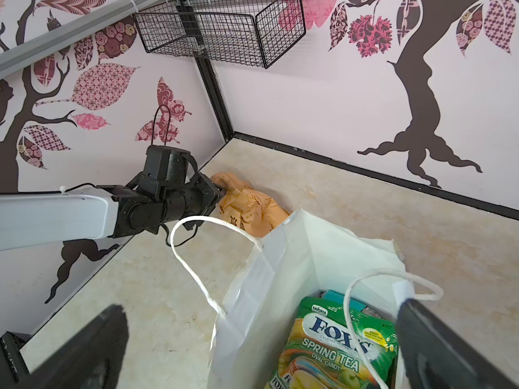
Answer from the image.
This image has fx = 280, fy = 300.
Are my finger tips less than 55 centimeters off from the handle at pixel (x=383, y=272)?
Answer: yes
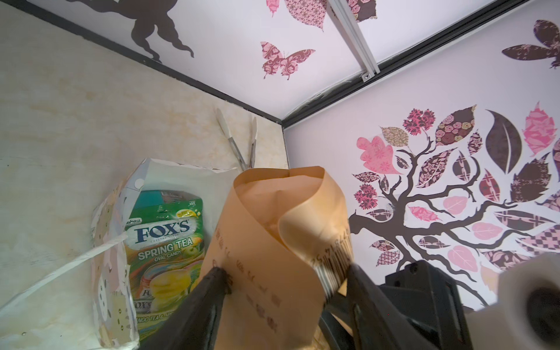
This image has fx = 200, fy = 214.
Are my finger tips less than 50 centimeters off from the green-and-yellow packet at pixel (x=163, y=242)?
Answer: yes
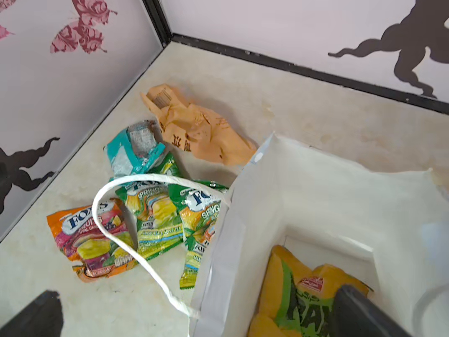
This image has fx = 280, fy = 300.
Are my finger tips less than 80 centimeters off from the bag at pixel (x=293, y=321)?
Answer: yes
